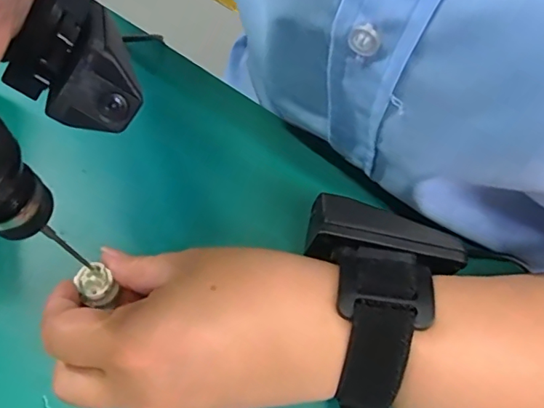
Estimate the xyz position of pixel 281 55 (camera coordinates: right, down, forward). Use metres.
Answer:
(0.004, -0.068, 0.231)

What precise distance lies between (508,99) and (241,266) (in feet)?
0.358

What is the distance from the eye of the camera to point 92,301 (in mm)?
239

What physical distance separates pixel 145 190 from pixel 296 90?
124 millimetres

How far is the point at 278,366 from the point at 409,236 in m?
0.092

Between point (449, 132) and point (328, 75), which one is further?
point (328, 75)

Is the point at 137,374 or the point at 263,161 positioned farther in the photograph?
the point at 263,161

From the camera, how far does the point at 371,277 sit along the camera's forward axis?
195 mm

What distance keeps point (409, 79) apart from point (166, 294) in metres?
0.118

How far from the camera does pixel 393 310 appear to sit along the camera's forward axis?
0.609ft

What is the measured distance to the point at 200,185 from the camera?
31.3cm

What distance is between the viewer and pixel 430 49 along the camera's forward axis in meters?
0.163

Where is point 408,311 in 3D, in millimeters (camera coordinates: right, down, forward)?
(49, 39, 186)

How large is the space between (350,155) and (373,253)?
0.058 metres

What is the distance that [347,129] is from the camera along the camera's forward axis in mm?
237

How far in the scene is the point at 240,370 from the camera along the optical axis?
0.186 metres

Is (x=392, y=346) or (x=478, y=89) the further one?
(x=392, y=346)

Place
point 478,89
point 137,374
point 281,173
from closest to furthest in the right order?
point 478,89
point 137,374
point 281,173

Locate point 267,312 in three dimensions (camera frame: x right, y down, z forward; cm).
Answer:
(-0.2, 4.1, 18.7)

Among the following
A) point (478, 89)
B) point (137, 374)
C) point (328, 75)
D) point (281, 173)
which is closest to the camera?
point (478, 89)

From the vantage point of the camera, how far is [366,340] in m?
0.186

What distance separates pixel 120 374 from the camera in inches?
7.23

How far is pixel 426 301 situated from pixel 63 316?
0.144 metres
